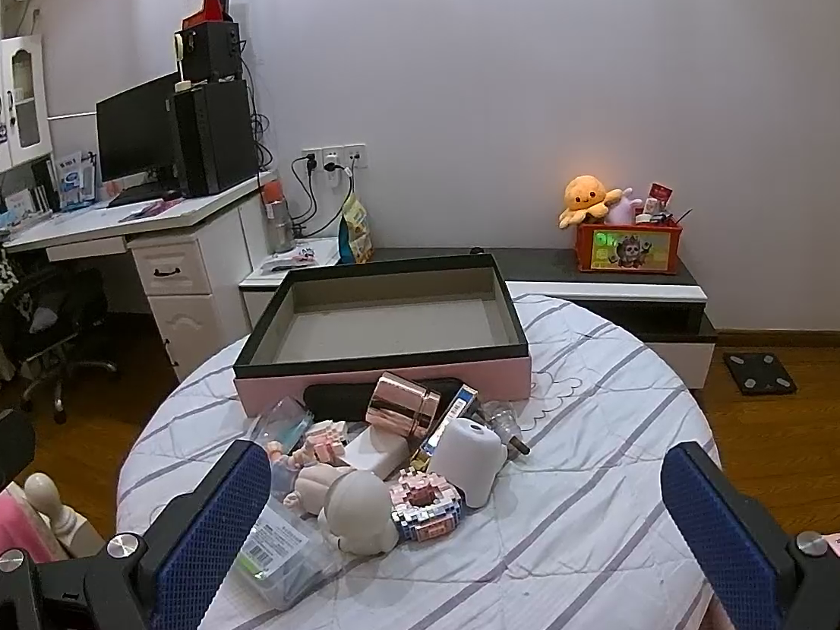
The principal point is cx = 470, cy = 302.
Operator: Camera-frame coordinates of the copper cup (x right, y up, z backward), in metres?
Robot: (-0.048, -0.075, -0.364)
